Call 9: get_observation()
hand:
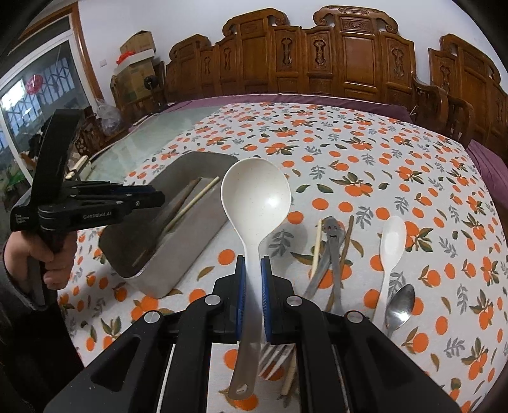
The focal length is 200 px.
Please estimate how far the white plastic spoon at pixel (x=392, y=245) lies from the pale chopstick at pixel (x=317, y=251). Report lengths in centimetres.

approximately 8.9 cm

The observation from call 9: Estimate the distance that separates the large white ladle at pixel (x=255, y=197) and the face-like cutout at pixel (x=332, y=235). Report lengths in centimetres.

approximately 11.1 cm

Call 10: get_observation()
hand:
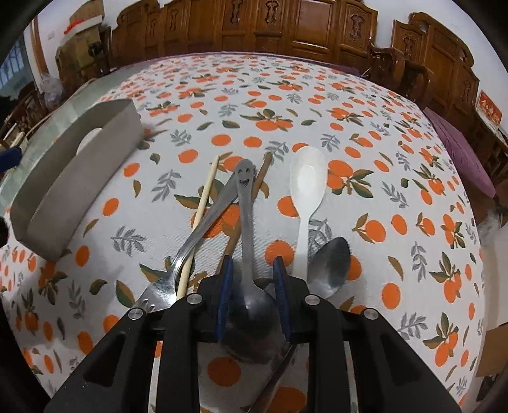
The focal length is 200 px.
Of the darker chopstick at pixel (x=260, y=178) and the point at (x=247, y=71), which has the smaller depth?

the darker chopstick at pixel (x=260, y=178)

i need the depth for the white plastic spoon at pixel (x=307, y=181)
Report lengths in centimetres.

approximately 15.8 cm

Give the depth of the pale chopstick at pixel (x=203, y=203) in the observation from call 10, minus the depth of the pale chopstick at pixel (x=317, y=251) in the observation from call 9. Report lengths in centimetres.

-4.4 cm

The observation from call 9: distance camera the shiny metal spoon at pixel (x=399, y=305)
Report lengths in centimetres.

approximately 13.0 cm

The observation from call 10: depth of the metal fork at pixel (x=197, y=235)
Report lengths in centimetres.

approximately 14.0 cm

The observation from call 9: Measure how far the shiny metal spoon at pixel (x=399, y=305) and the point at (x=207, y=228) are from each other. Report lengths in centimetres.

approximately 22.5 cm

